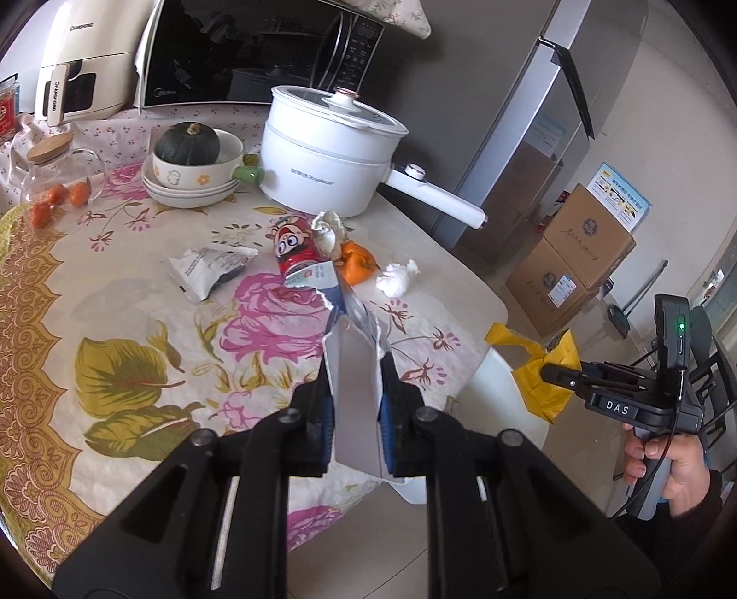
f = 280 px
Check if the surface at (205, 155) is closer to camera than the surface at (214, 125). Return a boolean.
true
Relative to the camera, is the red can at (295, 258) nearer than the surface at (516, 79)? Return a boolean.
true
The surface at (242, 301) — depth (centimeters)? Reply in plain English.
The depth at the surface at (242, 301) is 29.1 centimeters.
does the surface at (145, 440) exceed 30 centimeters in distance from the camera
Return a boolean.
false
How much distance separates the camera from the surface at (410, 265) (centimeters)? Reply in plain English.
Relative to the camera, the surface at (410, 265) sits at a depth of 38.3 centimeters.
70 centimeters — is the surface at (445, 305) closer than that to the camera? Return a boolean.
true
